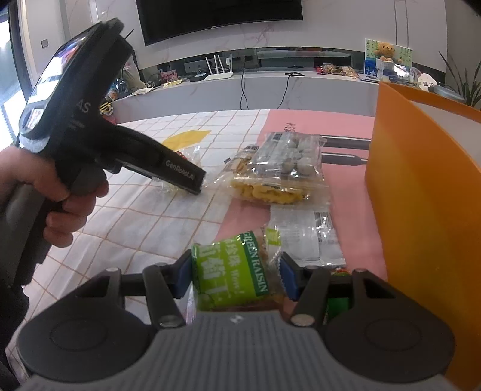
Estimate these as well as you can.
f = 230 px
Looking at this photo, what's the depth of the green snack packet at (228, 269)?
approximately 0.109 meters
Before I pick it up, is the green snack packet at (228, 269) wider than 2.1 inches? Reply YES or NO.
NO
